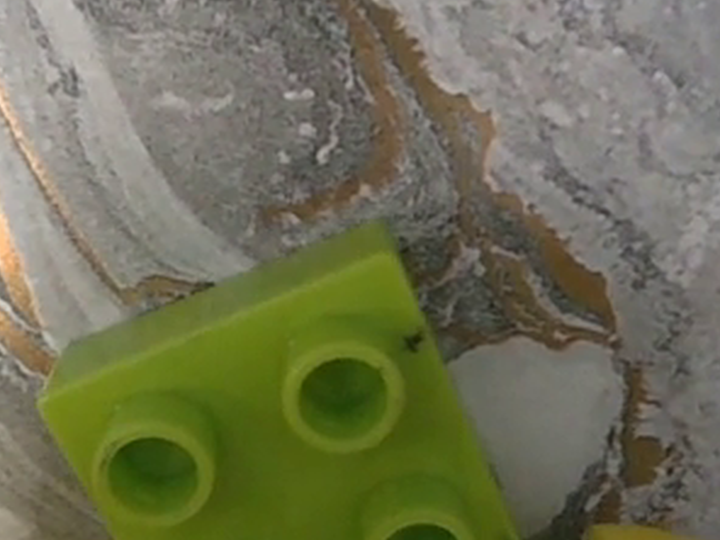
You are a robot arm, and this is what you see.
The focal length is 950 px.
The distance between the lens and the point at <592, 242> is 3 inches.
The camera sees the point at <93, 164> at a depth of 3 inches.
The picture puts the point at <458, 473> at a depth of 3 inches.
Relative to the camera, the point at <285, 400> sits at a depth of 3 inches.
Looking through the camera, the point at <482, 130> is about 3 inches away.
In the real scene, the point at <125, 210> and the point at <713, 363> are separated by 2 inches, point to point.
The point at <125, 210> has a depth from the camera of 3 inches.
